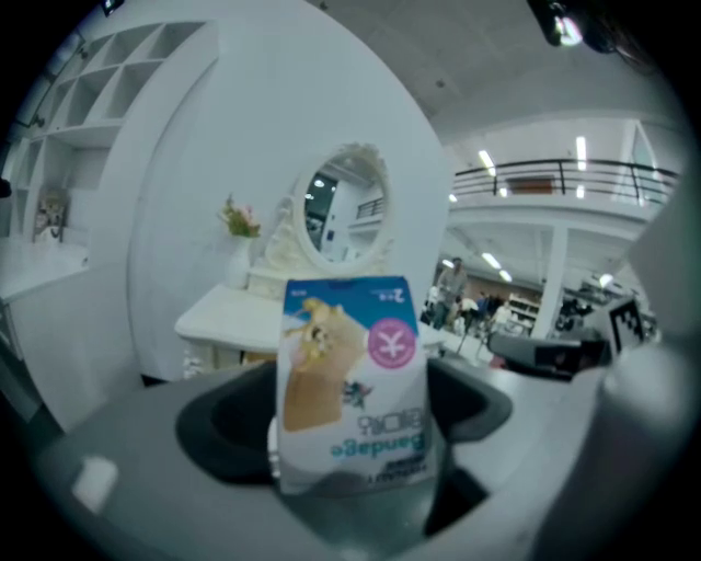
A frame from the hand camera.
Prompt: From this vantage point, how far off is the packet at (352,377)?
Response: 76 mm

Prompt: From the camera, how far is the surface at (234,148)?
Response: 488 mm

Prompt: Which has the larger depth value, the surface at (300,288) or the surface at (480,161)?
Response: The surface at (480,161)

Prompt: What's the distance from my viewpoint to the surface at (324,382)?
Response: 74 mm

Prompt: Give the depth of the surface at (460,163) relative to the camera.
Response: 3828 mm

Prompt: For this image, determine the depth of the surface at (411,248).
Response: 1049 mm

Prompt: Estimate the real-world distance between the surface at (480,161) and the packet at (352,377).
Response: 6245 mm

Prompt: Please give distance of the surface at (460,163) from the surface at (411,248).
Response: 5263 mm

